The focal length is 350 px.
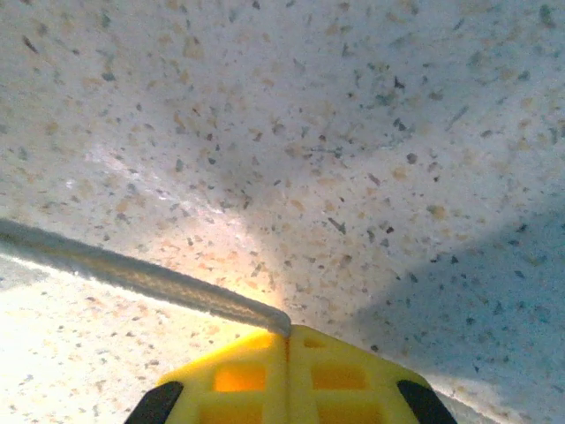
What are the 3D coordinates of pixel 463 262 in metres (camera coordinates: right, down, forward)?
(0.043, 0.011, 0.082)

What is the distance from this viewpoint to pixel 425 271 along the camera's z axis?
85 mm

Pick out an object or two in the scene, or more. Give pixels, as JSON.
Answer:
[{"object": "lace", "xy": [132, 274]}]

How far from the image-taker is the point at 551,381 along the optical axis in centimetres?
8.9

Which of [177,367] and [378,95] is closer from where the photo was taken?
[378,95]

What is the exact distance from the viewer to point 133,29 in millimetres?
77

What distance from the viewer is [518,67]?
6.6 centimetres

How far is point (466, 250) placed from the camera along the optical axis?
0.081 m

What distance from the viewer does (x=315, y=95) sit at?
7.5 cm

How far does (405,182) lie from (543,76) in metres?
0.032

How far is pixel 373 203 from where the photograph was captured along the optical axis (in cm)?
8.1

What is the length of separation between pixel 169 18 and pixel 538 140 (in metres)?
0.082

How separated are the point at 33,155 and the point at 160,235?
41 millimetres

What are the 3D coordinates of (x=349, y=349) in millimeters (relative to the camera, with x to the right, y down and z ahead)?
(14, 29, 76)

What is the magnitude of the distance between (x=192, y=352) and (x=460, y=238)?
3.34 inches

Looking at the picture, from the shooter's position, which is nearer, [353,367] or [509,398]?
[353,367]

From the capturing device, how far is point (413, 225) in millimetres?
81
